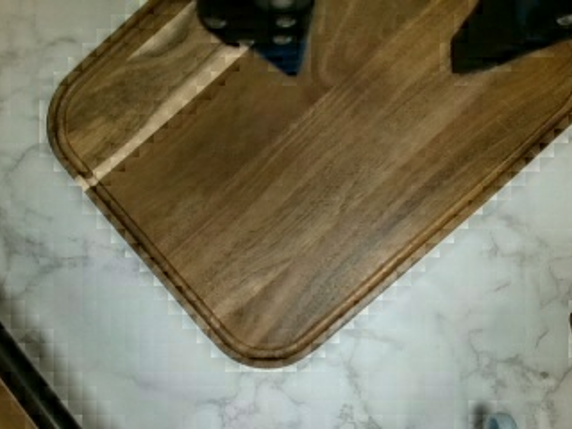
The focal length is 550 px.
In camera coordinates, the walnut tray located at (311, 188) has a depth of 17.9 inches.
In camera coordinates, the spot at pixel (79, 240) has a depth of 18.5 inches.
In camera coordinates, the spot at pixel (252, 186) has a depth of 18.0 inches.
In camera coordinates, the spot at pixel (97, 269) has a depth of 18.4 inches.
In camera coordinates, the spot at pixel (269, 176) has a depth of 18.0 inches.
